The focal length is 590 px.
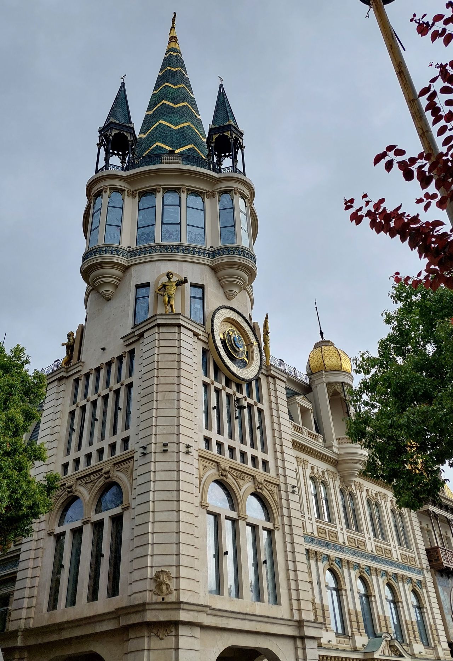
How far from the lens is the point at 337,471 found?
3569 centimetres

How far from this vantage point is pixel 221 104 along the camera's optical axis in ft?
124

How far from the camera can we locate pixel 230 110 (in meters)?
37.2

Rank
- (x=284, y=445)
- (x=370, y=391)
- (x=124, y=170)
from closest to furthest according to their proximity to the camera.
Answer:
(x=370, y=391) < (x=284, y=445) < (x=124, y=170)

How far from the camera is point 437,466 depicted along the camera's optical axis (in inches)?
768

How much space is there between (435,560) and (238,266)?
82.5 ft

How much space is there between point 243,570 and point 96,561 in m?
5.80

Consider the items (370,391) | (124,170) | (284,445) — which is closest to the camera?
(370,391)

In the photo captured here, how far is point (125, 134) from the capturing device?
3497 cm

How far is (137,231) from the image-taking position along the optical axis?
101 ft

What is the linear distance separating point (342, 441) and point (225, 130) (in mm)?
20419

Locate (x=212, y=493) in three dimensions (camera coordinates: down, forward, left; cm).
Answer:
(663, 2386, 57)

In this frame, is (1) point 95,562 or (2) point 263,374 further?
(2) point 263,374

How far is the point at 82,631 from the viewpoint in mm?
21391

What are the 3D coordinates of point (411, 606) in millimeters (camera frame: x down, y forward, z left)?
(16958, 36000, -11381)

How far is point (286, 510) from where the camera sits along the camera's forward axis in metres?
26.8

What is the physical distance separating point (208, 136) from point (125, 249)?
10772 millimetres

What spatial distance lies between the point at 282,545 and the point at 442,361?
11287 mm

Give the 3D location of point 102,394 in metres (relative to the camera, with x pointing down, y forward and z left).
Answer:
(2.93, 26.78, 5.65)

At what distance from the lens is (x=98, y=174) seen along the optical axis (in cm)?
3219

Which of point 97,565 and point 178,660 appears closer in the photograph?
point 178,660

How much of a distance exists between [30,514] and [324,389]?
22.0 metres

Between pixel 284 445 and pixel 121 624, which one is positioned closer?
pixel 121 624
